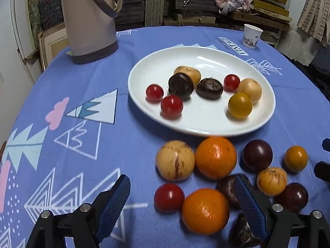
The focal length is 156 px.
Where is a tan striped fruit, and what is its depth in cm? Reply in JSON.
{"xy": [175, 160], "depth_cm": 15.4}
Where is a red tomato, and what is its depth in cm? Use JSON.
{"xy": [169, 198], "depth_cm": 13.8}
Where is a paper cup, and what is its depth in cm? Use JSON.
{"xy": [251, 36], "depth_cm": 43.3}
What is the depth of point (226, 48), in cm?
43.7
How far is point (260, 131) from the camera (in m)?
0.23
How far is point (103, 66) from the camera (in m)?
0.33
